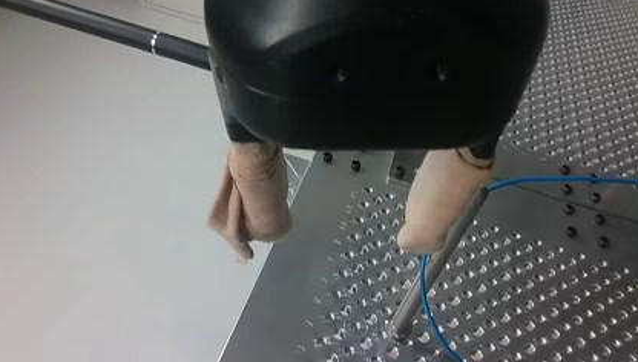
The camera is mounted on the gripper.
The spot at pixel 177,88 is at a depth of 1.62 m.
Relative to the camera, the post at 439,263 sits at a depth of 0.27 m.
The estimated depth of the spot at pixel 209,141 from the camera is 1.47 m.
The spot at pixel 146,105 appears at a camera distance of 1.54 m.
The depth at the spot at pixel 14,23 is 1.75 m.
The z-distance from the camera to the spot at pixel 443,295 is 0.37 m.
For the spot at pixel 86,342 versus the spot at pixel 80,86, the deeper object is the spot at pixel 80,86.
